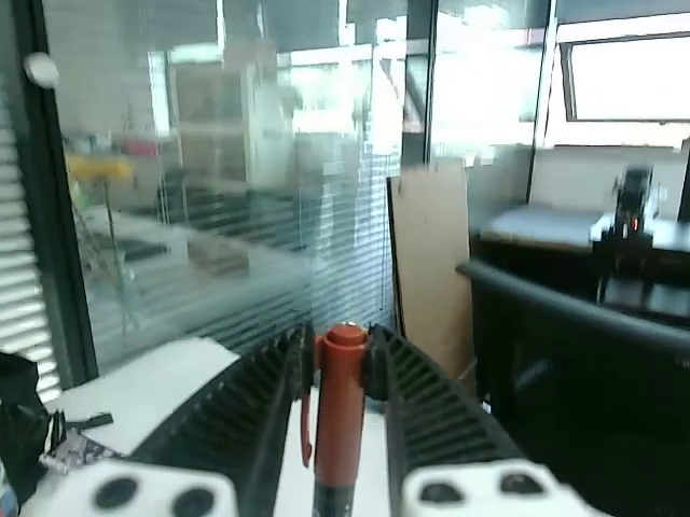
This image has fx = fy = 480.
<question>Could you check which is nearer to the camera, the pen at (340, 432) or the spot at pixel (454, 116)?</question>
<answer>pen at (340, 432)</answer>
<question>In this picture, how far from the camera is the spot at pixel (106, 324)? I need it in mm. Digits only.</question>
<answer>760</answer>
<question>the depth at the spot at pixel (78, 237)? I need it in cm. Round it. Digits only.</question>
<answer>70</answer>
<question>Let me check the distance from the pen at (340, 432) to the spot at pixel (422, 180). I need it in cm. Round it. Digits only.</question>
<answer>118</answer>
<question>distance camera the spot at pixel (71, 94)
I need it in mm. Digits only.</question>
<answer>660</answer>
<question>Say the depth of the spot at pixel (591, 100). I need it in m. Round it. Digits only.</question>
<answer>1.78</answer>
